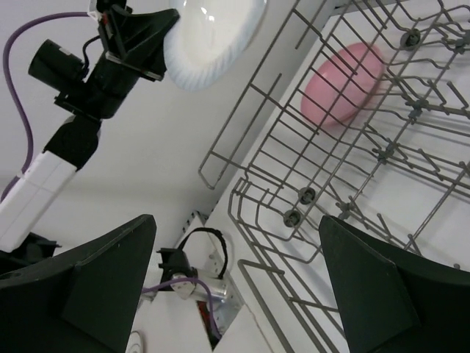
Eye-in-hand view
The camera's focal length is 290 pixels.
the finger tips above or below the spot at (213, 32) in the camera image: below
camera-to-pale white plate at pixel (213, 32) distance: 297 millimeters
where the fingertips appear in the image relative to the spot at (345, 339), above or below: above
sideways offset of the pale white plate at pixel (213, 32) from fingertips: 23 millimeters to the left
